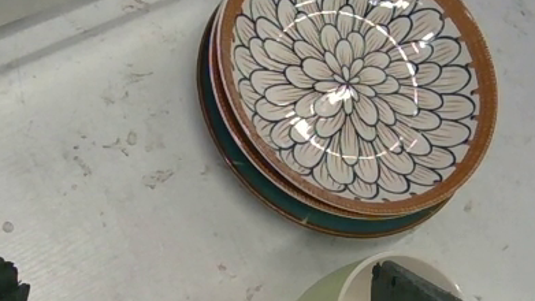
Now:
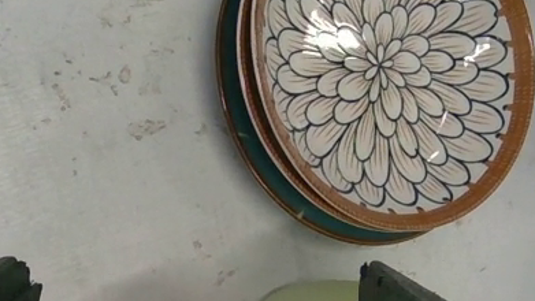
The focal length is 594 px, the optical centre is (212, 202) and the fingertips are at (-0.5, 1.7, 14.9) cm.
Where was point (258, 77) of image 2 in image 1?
[236, 110]
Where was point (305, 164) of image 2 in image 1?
[296, 174]
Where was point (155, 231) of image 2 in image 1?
[182, 263]
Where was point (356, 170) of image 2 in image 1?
[347, 173]
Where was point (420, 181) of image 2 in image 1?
[410, 172]
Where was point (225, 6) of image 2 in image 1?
[198, 62]
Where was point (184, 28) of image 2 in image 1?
[174, 91]
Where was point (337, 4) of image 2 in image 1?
[297, 42]
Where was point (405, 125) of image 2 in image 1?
[384, 127]
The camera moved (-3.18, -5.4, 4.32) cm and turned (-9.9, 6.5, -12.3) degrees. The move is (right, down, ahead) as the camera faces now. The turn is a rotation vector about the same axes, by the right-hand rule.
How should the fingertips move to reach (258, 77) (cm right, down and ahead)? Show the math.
Match in image 1: (236, 110)
Lens distortion: small
Without the rotation = (236, 110) rotated by (9.9, -6.5, 12.3) degrees = (200, 2)
Shift in y = 2 - 77 = -75 px
Pixels from centre = 2 - 202 = -200 px
Depth = (focal length · move down - pixels from centre · move ahead) / shift = (594 · (-5.4) - (-200) · 4.32) / (-75) = (-3207.6 - (-864)) / (-75) = -2343.6 / (-75) = 31.2 cm
Right of the camera = (x - centre x) · depth / focal length = (258 - 212) · 31.2 / 594 = 2.4 cm
Down from the camera = (y - centre y) · depth / focal length = (77 - 202) · 31.2 / 594 = -6.6 cm
From the fingertips = (right, down, depth) - fingertips = (2.4, -6.6, 31.2) - (-0.5, 1.7, 14.9) = (2.9, -8.3, 16.3) cm
Between the fingers? no
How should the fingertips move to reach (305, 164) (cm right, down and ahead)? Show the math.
Match in image 1: (296, 174)
Lens distortion: small
Without the rotation = (296, 174) rotated by (9.9, -6.5, 12.3) degrees = (245, 82)
Shift in y = 82 - 164 = -82 px
Pixels from centre = 82 - 202 = -120 px
Depth = (focal length · move down - pixels from centre · move ahead) / shift = (594 · (-5.4) - (-120) · 4.32) / (-82) = (-3207.6 - (-518.4)) / (-82) = -2689.2 / (-82) = 32.8 cm
Right of the camera = (x - centre x) · depth / focal length = (305 - 212) · 32.8 / 594 = 5.1 cm
Down from the camera = (y - centre y) · depth / focal length = (164 - 202) · 32.8 / 594 = -2.1 cm
From the fingertips = (right, down, depth) - fingertips = (5.1, -2.1, 32.8) - (-0.5, 1.7, 14.9) = (5.6, -3.8, 17.9) cm
Between the fingers? no
